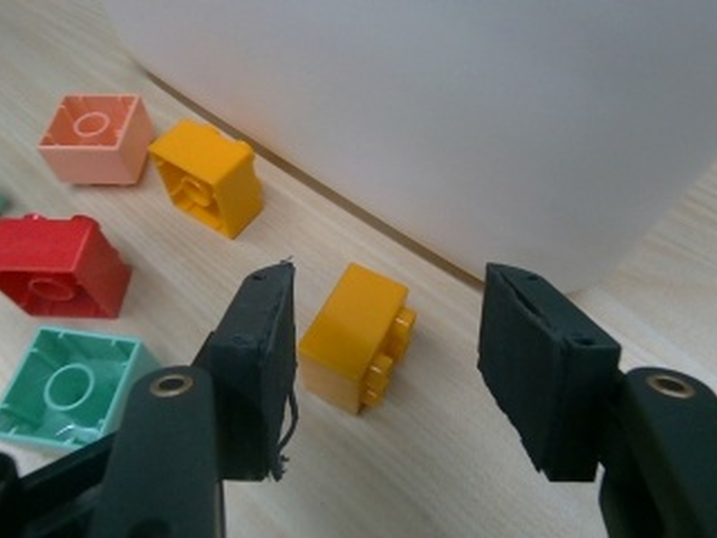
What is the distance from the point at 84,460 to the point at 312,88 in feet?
0.38

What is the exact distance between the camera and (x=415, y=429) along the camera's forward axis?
14.7 cm

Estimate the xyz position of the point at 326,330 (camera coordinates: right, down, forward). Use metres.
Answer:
(-0.009, 0.016, 0.129)

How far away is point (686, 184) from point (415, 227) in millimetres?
76

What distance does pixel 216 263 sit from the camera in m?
0.18

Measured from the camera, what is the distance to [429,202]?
0.486 feet

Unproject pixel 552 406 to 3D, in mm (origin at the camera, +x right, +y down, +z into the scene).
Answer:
(29, 21, 73)

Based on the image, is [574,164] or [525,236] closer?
[574,164]

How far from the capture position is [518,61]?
9.7 cm

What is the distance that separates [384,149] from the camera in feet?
0.47

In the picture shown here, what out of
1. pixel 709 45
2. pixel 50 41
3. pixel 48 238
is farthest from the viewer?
pixel 50 41

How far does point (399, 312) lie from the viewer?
0.449ft

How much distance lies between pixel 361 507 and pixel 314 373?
0.04 metres

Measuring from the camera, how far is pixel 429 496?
13.7 cm

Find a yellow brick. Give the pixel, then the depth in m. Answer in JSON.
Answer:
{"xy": [357, 335], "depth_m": 0.129}

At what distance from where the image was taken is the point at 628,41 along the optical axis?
0.273 ft

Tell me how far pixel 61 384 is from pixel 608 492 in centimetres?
13.4

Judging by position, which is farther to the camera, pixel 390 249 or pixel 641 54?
pixel 390 249
